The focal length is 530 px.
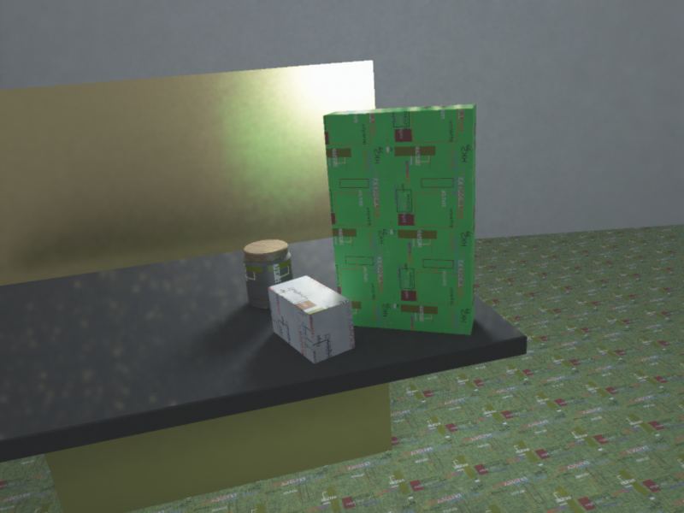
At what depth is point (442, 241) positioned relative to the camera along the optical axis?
72.0cm

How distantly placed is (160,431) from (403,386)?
0.88 meters

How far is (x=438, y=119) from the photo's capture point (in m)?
0.67

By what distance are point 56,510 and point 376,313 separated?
1.29 m

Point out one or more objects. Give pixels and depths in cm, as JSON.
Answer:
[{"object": "box", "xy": [404, 215], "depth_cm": 72.3}, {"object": "jar", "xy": [265, 269], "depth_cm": 85.3}]

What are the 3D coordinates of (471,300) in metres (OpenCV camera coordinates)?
(0.180, 0.061, 0.745)

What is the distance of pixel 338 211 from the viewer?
0.75 metres

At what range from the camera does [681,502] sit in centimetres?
137.8

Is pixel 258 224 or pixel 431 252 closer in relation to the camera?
pixel 431 252

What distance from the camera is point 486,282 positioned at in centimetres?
278.1

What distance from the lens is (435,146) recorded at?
2.227ft

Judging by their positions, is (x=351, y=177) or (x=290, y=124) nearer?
(x=351, y=177)

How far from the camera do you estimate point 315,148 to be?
129.3 cm

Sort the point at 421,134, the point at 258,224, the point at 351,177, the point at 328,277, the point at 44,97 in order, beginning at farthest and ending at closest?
the point at 258,224 → the point at 44,97 → the point at 328,277 → the point at 351,177 → the point at 421,134

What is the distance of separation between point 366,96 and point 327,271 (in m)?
0.49

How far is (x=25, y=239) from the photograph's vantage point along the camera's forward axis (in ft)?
3.94

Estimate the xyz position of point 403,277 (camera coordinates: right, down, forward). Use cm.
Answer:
(8.6, 3.0, 75.5)

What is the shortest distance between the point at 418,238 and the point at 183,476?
1137 millimetres
